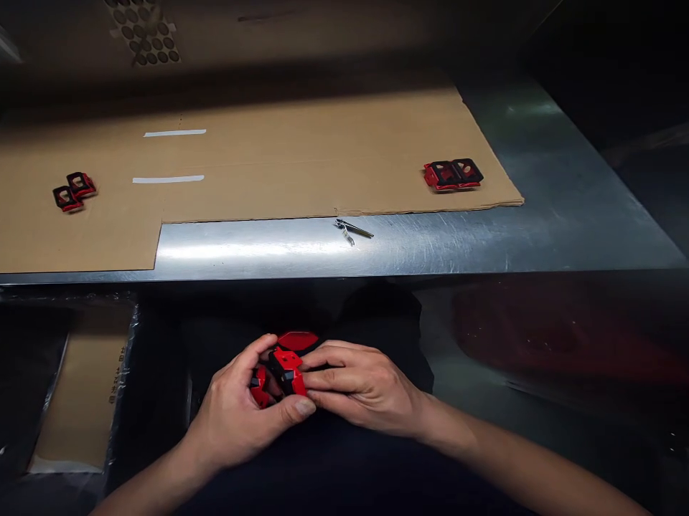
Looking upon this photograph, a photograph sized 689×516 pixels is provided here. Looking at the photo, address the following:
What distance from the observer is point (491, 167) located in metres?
0.46

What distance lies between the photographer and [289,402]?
0.601 ft

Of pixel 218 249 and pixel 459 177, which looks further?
pixel 459 177

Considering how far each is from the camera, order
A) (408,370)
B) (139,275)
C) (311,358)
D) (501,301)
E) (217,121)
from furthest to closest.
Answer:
(501,301) → (408,370) → (217,121) → (139,275) → (311,358)

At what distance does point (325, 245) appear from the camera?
346mm

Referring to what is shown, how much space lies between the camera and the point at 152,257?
26.8cm

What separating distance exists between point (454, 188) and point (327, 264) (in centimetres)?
24.4

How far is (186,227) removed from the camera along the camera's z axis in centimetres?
29.8

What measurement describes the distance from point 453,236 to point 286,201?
0.818 ft

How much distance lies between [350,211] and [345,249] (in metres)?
0.08

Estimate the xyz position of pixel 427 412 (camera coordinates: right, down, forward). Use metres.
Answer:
(0.066, 0.178, 0.243)

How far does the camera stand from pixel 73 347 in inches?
16.80

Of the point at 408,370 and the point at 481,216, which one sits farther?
the point at 408,370

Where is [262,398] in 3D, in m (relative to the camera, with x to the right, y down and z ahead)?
(-0.077, 0.185, 0.216)

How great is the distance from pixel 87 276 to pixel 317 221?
0.37 m

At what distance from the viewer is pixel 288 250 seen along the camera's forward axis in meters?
0.33

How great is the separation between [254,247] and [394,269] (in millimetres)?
200

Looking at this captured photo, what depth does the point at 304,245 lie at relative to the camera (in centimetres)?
33.8

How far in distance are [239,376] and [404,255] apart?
28.9 cm

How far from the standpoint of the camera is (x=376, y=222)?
0.38 meters

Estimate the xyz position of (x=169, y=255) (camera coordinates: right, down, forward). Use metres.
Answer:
(-0.253, -0.005, 0.279)

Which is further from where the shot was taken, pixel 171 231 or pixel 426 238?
pixel 426 238

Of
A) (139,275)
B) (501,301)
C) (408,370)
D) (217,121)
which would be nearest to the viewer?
(139,275)
